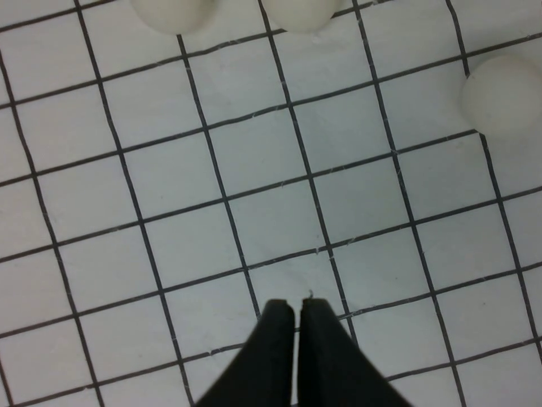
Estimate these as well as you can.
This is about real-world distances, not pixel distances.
Question: Tell me the distance between pixel (106, 163) and pixel (444, 264).
Answer: The straight-line distance between pixel (106, 163) and pixel (444, 264) is 19.0cm.

Question: Distance from camera to pixel (429, 242): does it exceed 20cm? Yes or no?
Answer: Yes

Question: What depth would a depth sensor at the camera report for pixel (112, 319)?
Answer: Judging by eye, pixel (112, 319) is 28.0cm from the camera.

